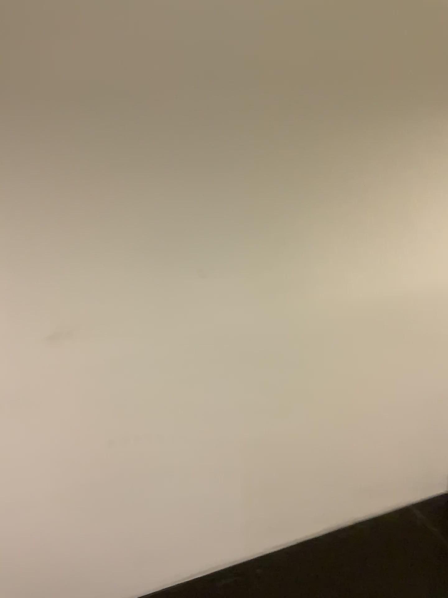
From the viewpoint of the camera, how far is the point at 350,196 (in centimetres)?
143

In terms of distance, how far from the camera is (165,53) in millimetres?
1130

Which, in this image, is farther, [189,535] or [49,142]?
[189,535]

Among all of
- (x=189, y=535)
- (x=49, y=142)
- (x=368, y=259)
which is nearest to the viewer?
(x=49, y=142)

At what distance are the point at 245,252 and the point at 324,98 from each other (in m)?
0.45

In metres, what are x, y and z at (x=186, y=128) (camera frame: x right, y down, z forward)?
(-0.09, -0.39, 1.20)

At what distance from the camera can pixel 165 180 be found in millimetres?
1221

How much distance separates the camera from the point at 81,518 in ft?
4.80

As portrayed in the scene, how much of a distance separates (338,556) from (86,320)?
1.22m

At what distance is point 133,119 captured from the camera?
3.78 ft

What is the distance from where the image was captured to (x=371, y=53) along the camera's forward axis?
131 centimetres

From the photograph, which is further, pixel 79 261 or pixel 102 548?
pixel 102 548

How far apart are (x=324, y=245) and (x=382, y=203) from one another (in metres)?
0.20

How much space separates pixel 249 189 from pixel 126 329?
1.61 ft

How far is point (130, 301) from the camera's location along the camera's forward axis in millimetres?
1296

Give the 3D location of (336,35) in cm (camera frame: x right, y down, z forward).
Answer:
(28, -64, 124)

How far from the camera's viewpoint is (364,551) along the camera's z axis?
1.74 metres

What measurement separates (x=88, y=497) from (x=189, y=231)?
82 cm

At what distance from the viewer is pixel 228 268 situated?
4.47ft

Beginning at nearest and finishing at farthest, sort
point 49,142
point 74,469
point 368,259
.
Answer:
point 49,142
point 74,469
point 368,259

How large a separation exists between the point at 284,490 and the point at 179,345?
2.24ft

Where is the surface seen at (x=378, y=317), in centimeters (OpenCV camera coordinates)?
(49, 8, 158)

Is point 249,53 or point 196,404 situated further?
point 196,404
